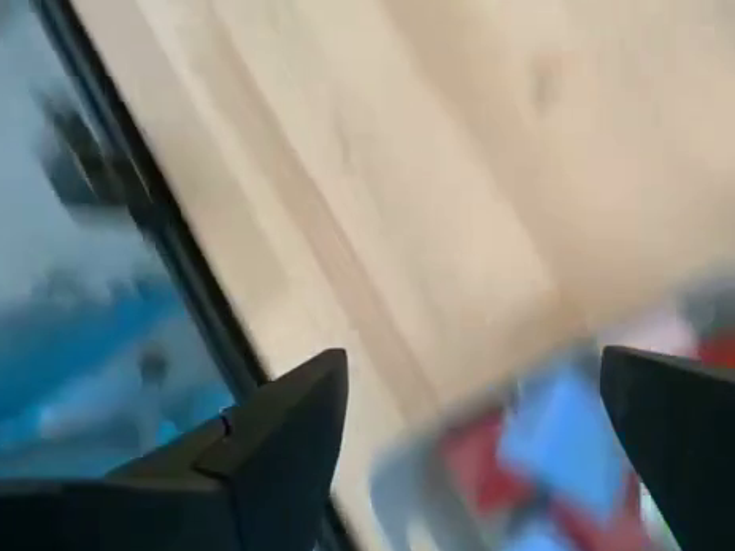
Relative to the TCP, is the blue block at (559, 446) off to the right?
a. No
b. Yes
b. Yes
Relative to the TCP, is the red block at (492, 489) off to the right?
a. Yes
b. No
a. Yes
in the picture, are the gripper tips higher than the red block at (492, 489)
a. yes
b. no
a. yes
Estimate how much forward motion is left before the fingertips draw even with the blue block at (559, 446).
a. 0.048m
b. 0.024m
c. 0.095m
c. 0.095m
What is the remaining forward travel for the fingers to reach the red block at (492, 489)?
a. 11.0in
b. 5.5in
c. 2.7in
b. 5.5in
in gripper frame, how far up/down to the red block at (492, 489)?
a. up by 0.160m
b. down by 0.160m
b. down by 0.160m
